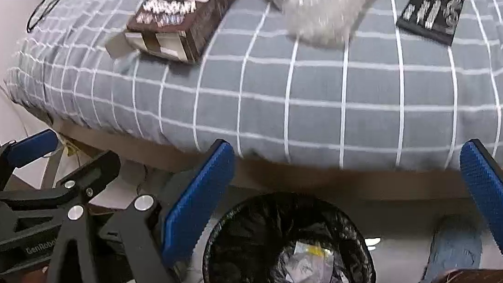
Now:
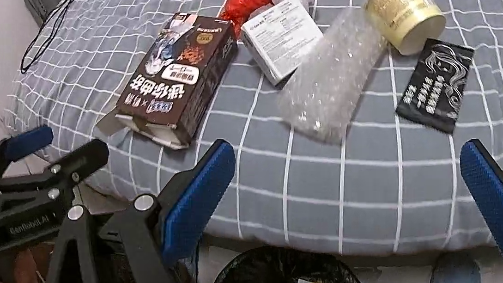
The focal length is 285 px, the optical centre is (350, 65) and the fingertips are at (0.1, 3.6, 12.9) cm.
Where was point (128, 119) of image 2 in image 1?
[137, 38]
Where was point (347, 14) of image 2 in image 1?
out of view
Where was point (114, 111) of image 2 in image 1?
[125, 31]
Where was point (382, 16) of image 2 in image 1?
out of view
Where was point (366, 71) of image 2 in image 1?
out of view
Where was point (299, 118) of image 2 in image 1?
[304, 27]
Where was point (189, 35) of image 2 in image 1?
out of view
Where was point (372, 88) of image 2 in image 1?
[373, 9]
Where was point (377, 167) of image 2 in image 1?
[379, 70]
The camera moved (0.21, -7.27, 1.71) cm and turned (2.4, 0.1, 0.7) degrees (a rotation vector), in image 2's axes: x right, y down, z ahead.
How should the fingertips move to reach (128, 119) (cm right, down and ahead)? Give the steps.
Same point in image 1: (137, 38)
Lens distortion: too large to triangulate
Depth ~ 22.3 cm
Right of the camera ~ -22.8 cm
Down from the camera ~ 5.6 cm
From the fingertips = (right, down, depth) - fingertips = (-22.8, 5.6, 22.3) - (0.1, 3.6, 12.9) = (-22.9, 2.0, 9.4) cm
Between the fingers? no
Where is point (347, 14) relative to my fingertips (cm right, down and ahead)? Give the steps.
Same point in image 1: out of view, so can't triangulate
Depth ~ 30.6 cm
Right of the camera = (x - centre x) * depth / focal length = (347 - 350) * 30.6 / 285 = -0.3 cm
Down from the camera = (y - centre y) * depth / focal length = (14 - 65) * 30.6 / 285 = -5.5 cm
From the fingertips = (right, down, depth) - fingertips = (-0.3, -5.5, 30.6) - (0.1, 3.6, 12.9) = (-0.4, -9.1, 17.7) cm
Between the fingers? no
